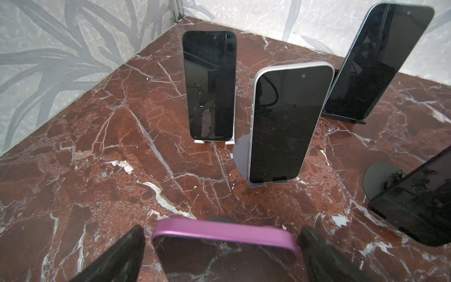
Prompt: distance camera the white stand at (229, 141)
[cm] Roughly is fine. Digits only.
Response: 26

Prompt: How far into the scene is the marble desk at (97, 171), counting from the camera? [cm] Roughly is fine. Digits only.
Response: 27

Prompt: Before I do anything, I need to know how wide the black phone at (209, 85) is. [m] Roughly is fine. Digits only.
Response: 0.07

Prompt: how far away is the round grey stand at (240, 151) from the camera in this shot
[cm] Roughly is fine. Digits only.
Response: 28

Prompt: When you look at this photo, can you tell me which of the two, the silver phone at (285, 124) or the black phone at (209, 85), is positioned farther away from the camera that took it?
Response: black phone

